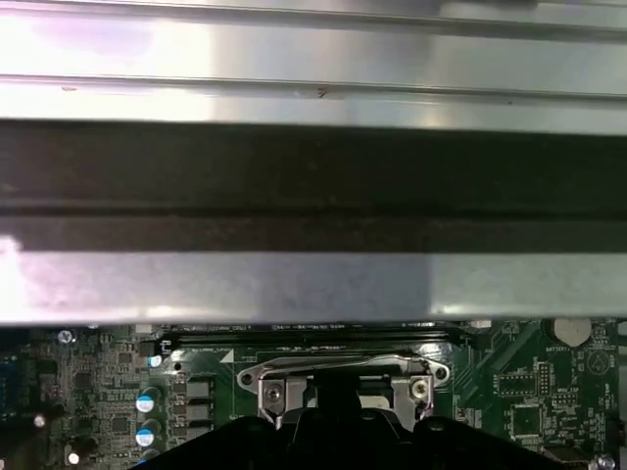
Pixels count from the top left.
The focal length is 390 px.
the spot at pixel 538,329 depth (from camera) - 198 mm
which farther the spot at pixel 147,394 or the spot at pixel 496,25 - the spot at pixel 496,25
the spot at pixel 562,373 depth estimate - 198 mm
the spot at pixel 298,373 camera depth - 183 mm
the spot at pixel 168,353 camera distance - 181 mm
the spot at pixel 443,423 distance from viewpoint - 106 mm
